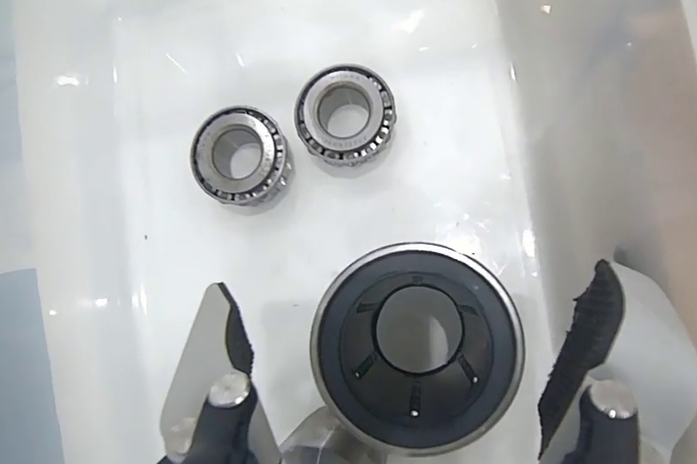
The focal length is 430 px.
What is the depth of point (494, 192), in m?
0.168
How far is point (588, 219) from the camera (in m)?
0.137
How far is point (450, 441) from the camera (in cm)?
10.3
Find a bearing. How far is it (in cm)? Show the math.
Position in the image: (348, 89)
Edges: (296, 114), (395, 114)
Apparent span = 395 - 296 = 99 px
True span: about 3.8 cm
Distance = focal length * true span / apparent span = 430 * 3.8 / 99 = 16.5 cm
